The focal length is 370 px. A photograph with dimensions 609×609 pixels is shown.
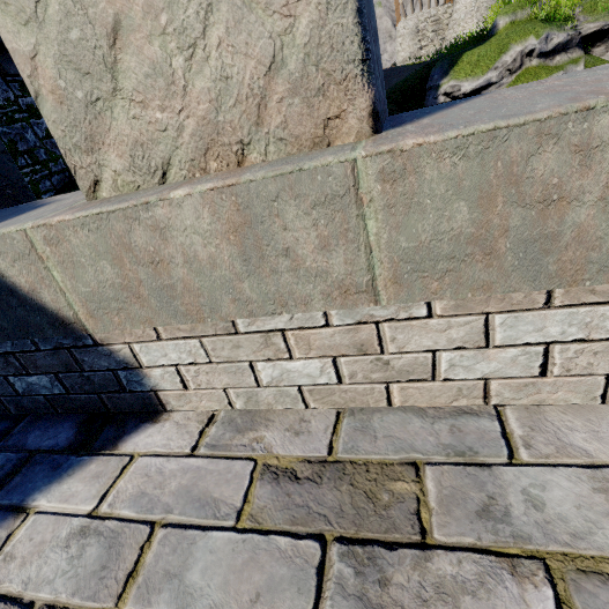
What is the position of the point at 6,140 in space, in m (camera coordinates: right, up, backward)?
(-6.34, 3.50, -7.83)

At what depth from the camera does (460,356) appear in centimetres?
139

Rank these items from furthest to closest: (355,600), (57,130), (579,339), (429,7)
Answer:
(429,7) → (57,130) → (579,339) → (355,600)

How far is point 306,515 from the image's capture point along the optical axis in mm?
1295

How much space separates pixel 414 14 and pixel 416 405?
3488 centimetres

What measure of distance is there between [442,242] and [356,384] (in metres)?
0.70

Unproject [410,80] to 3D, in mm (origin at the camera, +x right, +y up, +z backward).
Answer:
(5223, 11006, -17865)

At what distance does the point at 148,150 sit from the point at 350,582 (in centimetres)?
167

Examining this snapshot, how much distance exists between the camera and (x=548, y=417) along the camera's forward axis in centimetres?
138

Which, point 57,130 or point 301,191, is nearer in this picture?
point 301,191

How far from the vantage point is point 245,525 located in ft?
4.38

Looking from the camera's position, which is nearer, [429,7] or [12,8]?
[12,8]

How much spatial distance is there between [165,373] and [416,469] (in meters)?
1.19

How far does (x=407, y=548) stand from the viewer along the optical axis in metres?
1.12

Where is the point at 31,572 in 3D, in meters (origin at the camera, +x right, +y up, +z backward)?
(-0.97, -0.95, -1.34)

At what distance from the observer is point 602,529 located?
1.04 m

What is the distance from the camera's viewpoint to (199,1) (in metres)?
1.19

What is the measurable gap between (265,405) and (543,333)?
46.5 inches

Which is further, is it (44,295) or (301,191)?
(44,295)

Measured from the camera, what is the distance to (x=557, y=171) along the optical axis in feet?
3.28

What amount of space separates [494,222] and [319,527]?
1.13 m

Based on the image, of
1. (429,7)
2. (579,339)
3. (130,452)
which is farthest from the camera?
(429,7)

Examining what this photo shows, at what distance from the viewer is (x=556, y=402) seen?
4.63 feet
